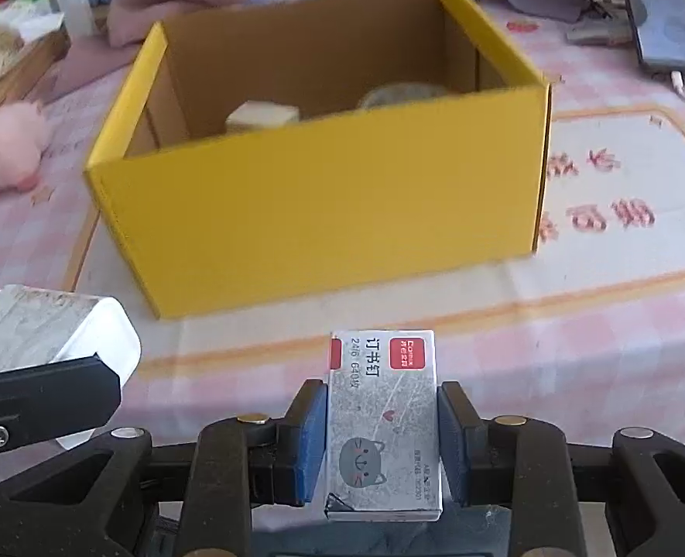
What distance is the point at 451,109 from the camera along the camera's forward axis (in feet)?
0.89

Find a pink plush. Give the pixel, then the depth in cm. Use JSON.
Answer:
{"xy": [3, 153], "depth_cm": 45.7}

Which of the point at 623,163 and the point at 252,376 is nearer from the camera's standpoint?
the point at 252,376

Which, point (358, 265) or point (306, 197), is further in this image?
point (358, 265)

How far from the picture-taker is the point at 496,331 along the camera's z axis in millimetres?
316

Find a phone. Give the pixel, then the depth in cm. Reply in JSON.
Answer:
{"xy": [661, 13], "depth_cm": 48.7}

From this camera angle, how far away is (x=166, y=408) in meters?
0.31

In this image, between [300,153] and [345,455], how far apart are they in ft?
0.58

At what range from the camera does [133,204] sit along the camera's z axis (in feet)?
0.94

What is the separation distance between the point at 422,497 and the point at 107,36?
2.367 feet

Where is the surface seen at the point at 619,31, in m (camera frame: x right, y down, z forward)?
(0.300, -0.269, 0.538)

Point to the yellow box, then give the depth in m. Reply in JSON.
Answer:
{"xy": [320, 199], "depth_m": 0.299}

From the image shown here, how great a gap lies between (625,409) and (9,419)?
0.34m

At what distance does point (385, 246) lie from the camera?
12.92 inches

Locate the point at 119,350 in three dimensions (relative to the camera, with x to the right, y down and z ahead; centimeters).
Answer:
(-6.4, 2.1, 15.6)

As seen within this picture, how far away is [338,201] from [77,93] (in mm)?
502

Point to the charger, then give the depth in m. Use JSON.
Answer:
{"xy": [38, 335], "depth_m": 0.145}

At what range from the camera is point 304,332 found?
334 mm

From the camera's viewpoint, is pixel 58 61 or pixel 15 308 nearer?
pixel 15 308

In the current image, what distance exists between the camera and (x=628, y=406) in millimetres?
329

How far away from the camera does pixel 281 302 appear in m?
0.35
